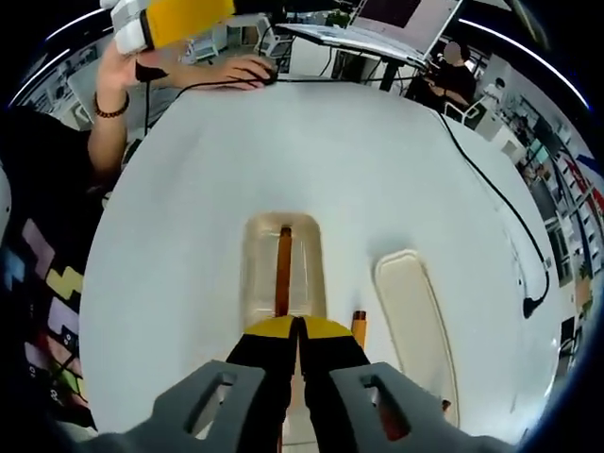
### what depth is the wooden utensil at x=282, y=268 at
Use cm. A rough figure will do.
Around 13cm.

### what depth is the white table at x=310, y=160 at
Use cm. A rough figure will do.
Around 20cm.

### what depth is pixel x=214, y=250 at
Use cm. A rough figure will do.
Around 14cm.

